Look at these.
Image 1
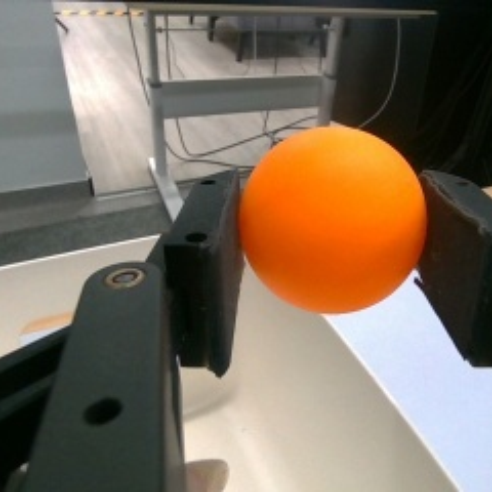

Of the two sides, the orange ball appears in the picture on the right.
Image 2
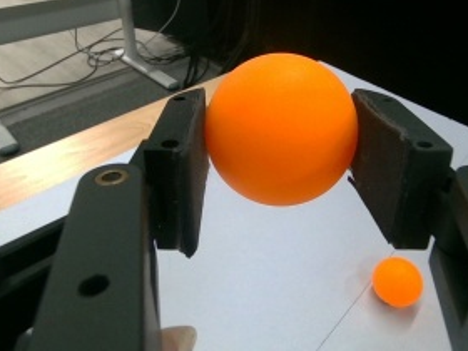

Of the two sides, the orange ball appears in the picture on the right.
